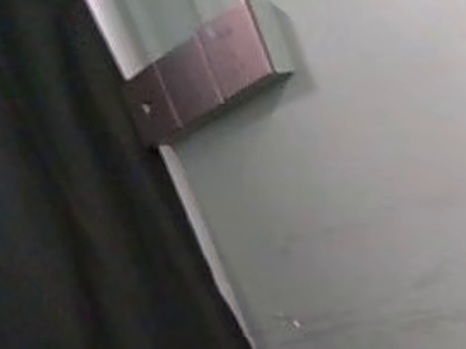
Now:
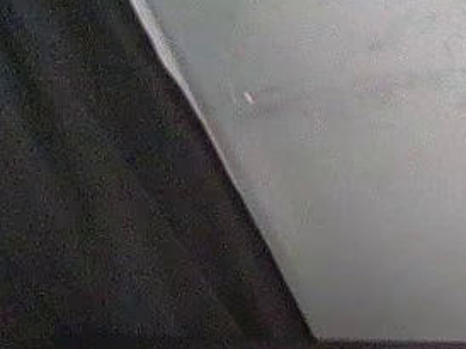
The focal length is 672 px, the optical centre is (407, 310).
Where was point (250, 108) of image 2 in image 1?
[298, 333]
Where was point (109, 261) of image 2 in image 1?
out of view
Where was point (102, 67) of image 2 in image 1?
[163, 292]
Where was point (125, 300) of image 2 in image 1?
out of view
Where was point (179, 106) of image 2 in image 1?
[230, 329]
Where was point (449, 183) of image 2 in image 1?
out of view
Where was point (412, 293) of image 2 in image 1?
out of view
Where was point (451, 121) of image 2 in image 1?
out of view
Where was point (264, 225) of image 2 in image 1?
out of view
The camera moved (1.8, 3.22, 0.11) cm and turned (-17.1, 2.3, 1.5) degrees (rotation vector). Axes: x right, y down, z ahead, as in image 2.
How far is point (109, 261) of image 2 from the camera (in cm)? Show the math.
Same point in image 1: out of view, so can't triangulate
Depth by eye ≈ 95.9 cm
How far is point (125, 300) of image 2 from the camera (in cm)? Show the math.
Same point in image 1: out of view, so can't triangulate
Depth by eye ≈ 98.4 cm
